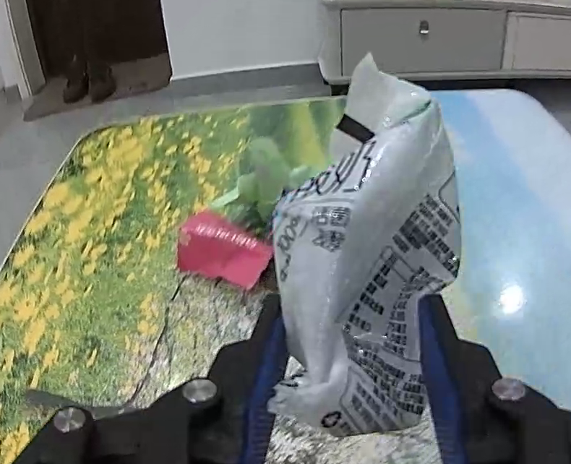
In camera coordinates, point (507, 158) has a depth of 390 millimeters.
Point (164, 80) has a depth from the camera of 1921 millimeters.
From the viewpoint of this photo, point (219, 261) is 301 millimeters away.
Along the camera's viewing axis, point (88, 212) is 400 millimeters out.
